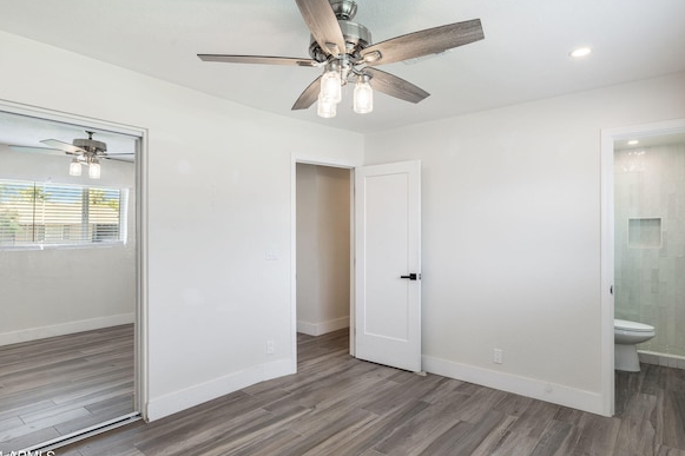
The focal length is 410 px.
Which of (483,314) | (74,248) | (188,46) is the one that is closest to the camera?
(188,46)

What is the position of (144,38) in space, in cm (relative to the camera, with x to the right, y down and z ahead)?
(-114, -109, 236)

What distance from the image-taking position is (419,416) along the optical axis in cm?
309

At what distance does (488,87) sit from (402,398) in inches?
103

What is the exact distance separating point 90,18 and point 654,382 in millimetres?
5140

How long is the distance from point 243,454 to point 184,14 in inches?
101

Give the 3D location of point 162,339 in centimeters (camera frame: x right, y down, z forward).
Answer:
(-135, 84, 306)

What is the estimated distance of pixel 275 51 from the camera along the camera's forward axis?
249 cm

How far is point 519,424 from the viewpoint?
9.66 ft

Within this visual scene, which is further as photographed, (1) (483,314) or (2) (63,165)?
(1) (483,314)

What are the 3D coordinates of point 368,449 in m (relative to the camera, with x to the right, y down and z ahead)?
(0.17, 1.43, 2.62)

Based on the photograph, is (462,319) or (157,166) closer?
(157,166)

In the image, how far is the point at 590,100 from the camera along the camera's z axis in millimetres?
3169

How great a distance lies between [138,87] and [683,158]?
203 inches

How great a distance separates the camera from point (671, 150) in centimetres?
424

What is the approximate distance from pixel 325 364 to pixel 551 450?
224 cm

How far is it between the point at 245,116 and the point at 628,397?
406 cm

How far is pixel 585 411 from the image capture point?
313cm

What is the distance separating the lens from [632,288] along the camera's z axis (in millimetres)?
4496

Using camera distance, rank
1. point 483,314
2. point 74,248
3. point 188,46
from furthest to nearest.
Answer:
1. point 483,314
2. point 74,248
3. point 188,46

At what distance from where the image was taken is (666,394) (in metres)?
3.44

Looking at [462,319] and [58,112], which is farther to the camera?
[462,319]

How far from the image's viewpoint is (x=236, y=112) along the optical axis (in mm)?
3558
